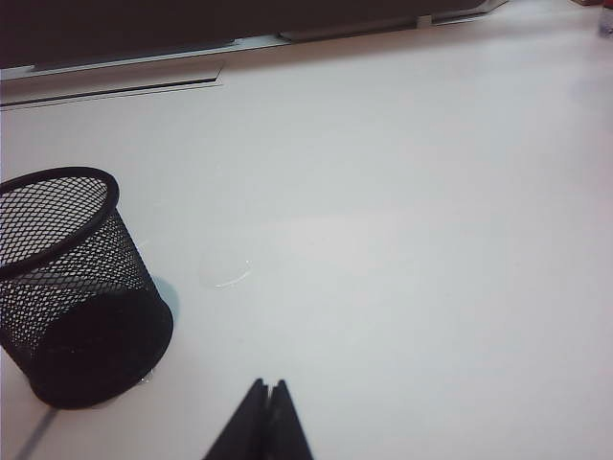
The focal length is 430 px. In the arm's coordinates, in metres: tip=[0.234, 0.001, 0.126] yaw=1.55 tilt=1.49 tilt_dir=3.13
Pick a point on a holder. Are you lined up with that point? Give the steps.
Holder: at (72, 288)
Spot straight below the gripper: below the picture
Gap right in the picture: about -0.112 m
Gap up in the picture: about 0.093 m
Picture right, in the arm's axes = (cos(yaw), sin(yaw)) = (cos(1.55), sin(1.55)) = (0.021, 1.000)
Picture up, in the arm's axes = (-sin(yaw), cos(yaw)) = (-1.000, 0.021)
Move = gap right * picture right + gap up * picture up = -0.112 * (0.021, 1.000) + 0.093 * (-1.000, 0.021) = (-0.095, -0.110) m
New position = tip + move = (0.234, 0.001) + (-0.095, -0.110) = (0.139, -0.109) m
Distance to move = sqrt((-0.095)^2 + (-0.110)^2) = 0.145 m
Lined up (within 0.02 m)? 0.145 >= 0.02, so no
